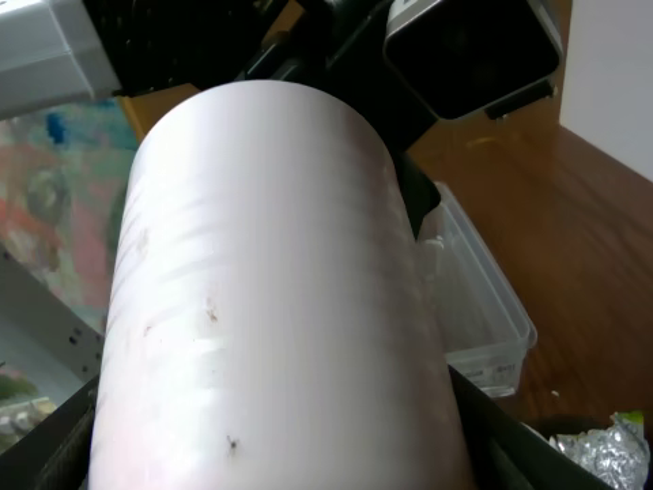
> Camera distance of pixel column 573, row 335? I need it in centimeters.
55 centimeters
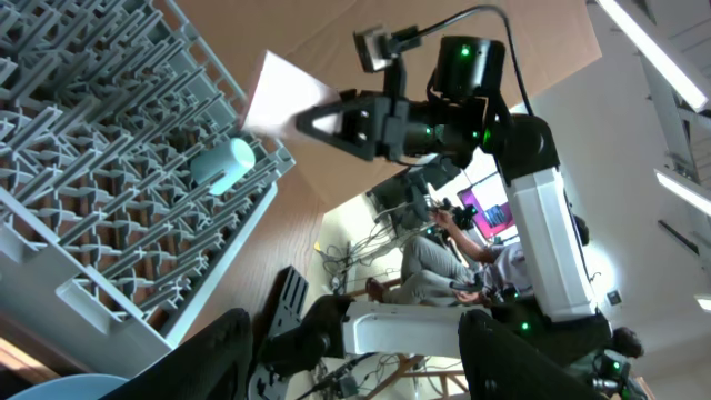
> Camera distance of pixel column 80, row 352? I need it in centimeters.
34 centimeters
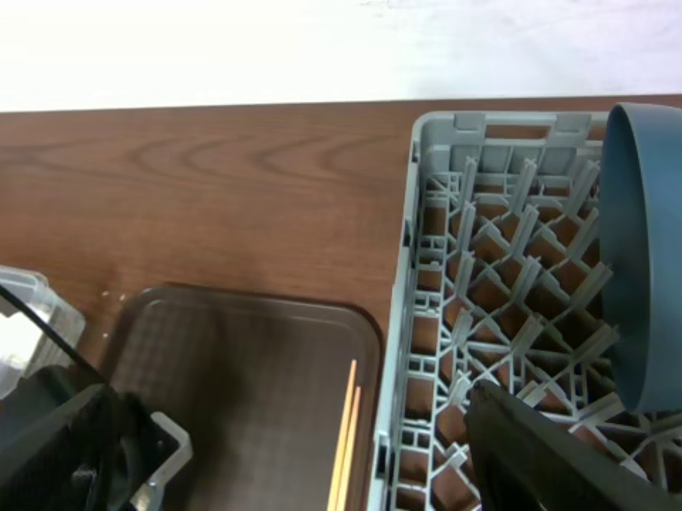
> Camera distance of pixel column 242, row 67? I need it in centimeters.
62 centimeters
